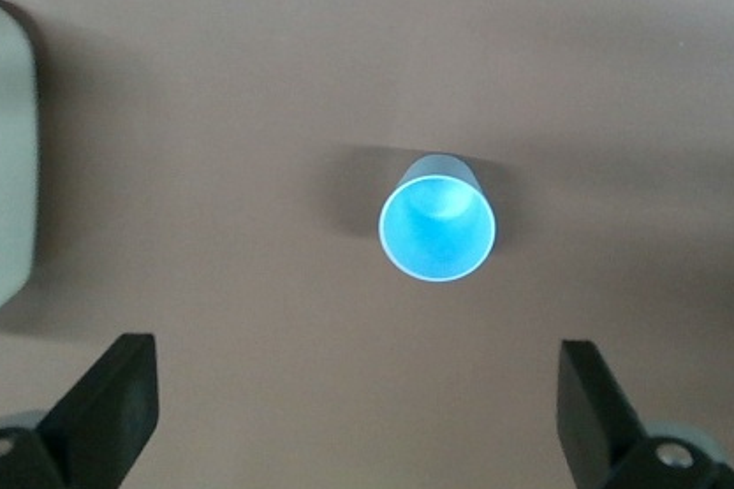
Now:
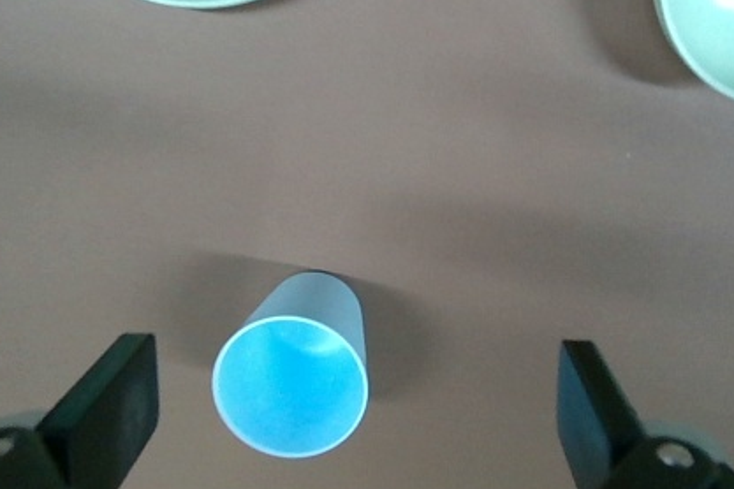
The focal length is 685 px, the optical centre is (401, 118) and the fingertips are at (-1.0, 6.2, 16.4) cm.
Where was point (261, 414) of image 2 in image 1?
[415, 252]
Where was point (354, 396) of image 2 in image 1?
[482, 237]
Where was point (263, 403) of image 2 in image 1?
[413, 247]
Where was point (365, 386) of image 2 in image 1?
[492, 227]
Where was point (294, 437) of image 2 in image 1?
[440, 267]
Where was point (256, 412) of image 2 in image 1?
[410, 252]
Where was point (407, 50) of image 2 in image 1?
out of view
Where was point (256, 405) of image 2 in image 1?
[409, 248]
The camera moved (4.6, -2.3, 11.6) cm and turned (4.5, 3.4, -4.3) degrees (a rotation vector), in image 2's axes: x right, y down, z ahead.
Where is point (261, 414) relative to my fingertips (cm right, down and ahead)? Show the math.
Match in image 1: (415, 252)
Lens distortion: small
Corrected for the turn = (415, 252) rotated by (-4.5, -3.4, 4.3) degrees = (362, 308)
Disparity in y = 308 − 414 = -106 px
Pixels from centre = 308 − 118 = 190 px
Depth = (focal length × move down − pixels from centre × move ahead) / disparity = (685 × (-2.3) − 190 × 11.6) / (-106) = (-1575.5 − 2204) / (-106) = -3779.5 / (-106) = 35.7 cm
Right of the camera ≈ -7.4 cm
Down from the camera ≈ 15.6 cm
Offset = (right, down, depth) − fingertips = (-7.4, 15.6, 35.7) − (-1.0, 6.2, 16.4) = (-6.4, 9.4, 19.3) cm
Would the fingertips close on that exact spot? no
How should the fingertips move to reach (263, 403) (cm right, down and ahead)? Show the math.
Match in image 1: (413, 247)
Lens distortion: small
Corrected for the turn = (413, 247) rotated by (-4.5, -3.4, 4.3) degrees = (360, 303)
Disparity in y = 303 − 403 = -100 px
Pixels from centre = 303 − 118 = 185 px
Depth = (focal length × move down − pixels from centre × move ahead) / disparity = (685 × (-2.3) − 185 × 11.6) / (-100) = (-1575.5 − 2146) / (-100) = -3721.5 / (-100) = 37.2 cm
Right of the camera ≈ -7.6 cm
Down from the camera ≈ 15.7 cm
Offset = (right, down, depth) − fingertips = (-7.6, 15.7, 37.2) − (-1.0, 6.2, 16.4) = (-6.6, 9.5, 20.8) cm
Would the fingertips close on that exact spot? no
